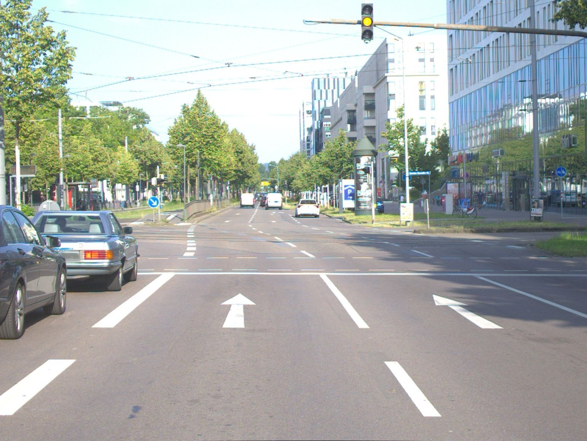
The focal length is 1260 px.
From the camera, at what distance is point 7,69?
31158 millimetres

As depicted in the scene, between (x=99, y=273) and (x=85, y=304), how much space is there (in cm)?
130

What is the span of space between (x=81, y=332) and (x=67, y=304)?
1602 millimetres

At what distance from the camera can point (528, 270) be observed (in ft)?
86.0

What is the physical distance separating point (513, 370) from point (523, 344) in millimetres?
2177

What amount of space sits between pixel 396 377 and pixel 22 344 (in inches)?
175

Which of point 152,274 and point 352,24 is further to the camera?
point 352,24

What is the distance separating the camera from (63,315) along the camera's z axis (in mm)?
15914

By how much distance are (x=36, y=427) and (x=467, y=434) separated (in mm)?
2860

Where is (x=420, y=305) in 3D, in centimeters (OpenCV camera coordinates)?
(181, 120, 1784)

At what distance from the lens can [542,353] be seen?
12367mm

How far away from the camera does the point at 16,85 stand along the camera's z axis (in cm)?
3116

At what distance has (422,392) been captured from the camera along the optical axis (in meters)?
9.98

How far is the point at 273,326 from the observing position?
14.9 metres

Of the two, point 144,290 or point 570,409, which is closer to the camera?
point 570,409

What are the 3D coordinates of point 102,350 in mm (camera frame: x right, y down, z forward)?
(-1907, 1289, 12563)

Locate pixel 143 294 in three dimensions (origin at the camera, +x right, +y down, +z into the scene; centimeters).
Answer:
(-232, 113, 1950)

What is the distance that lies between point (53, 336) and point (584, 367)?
5.70m

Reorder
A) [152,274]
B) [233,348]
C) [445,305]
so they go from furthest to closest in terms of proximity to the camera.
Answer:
[152,274], [445,305], [233,348]

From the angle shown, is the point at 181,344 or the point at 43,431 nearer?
the point at 43,431

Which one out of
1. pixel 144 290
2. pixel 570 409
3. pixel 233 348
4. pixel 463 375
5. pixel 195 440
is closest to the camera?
pixel 195 440

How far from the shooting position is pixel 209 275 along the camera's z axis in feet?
80.0

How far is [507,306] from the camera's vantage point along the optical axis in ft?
58.2
